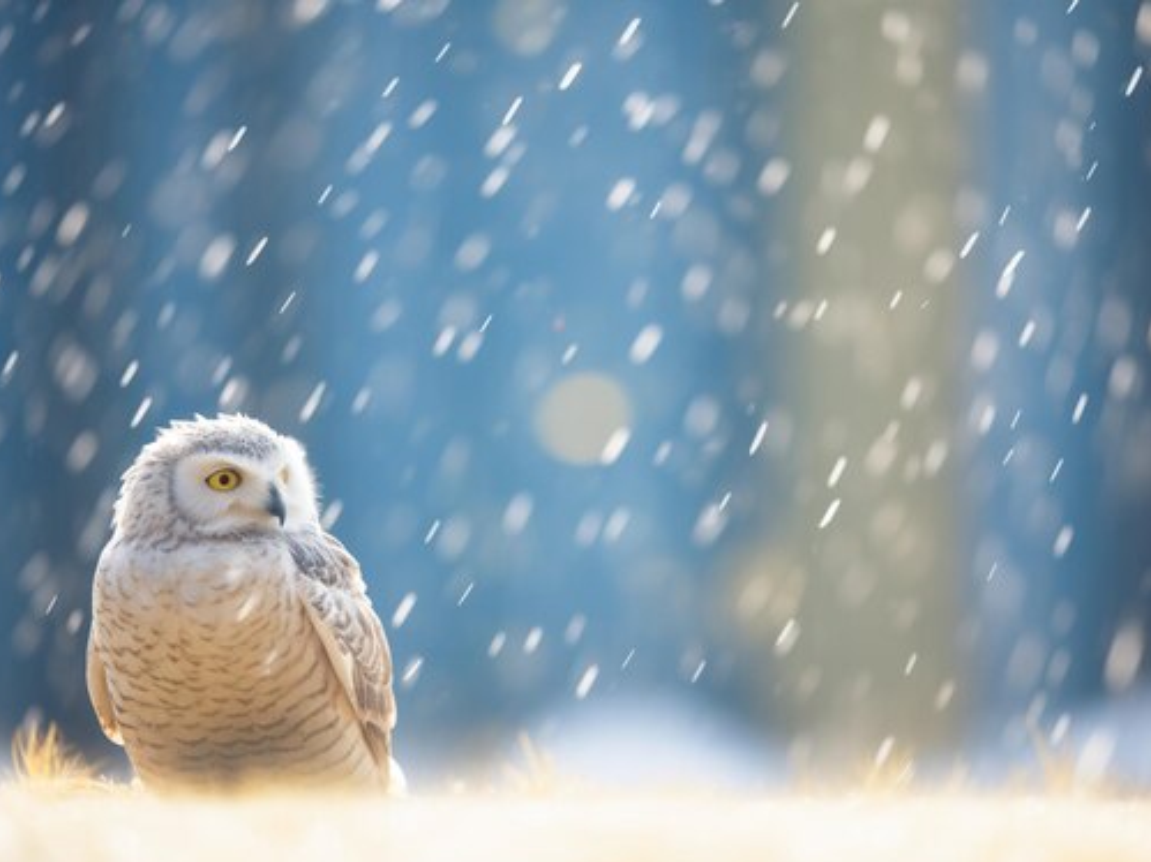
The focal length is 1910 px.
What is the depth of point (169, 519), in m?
1.842
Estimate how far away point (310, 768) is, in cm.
186.7
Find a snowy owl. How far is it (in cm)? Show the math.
Location: (236, 623)
Edge pixels: (171, 425), (287, 780)
Apparent span = √((287 - 171)² + (780 - 425)²) = 373 px
True span ≈ 36.0 cm
Depth = focal length · true span / apparent span = 1910 · 36.0 / 373 = 184.3 cm
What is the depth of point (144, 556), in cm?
181.2
